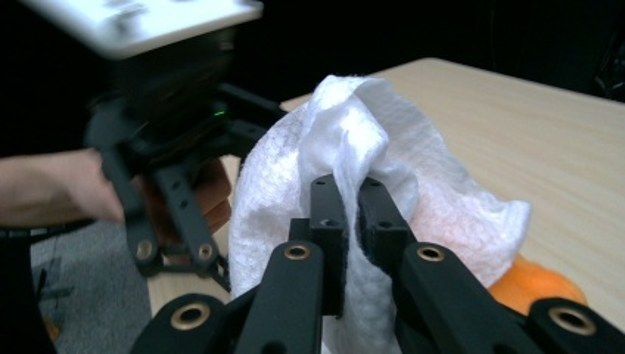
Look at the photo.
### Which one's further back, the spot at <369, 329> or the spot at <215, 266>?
the spot at <215, 266>

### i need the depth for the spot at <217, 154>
17.2 cm

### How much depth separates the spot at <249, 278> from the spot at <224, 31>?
4.0 cm

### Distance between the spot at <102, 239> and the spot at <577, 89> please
212.3 cm

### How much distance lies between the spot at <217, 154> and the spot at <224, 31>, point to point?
6.1 cm

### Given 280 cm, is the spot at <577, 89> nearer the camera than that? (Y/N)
Y

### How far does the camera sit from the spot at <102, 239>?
133.3 cm

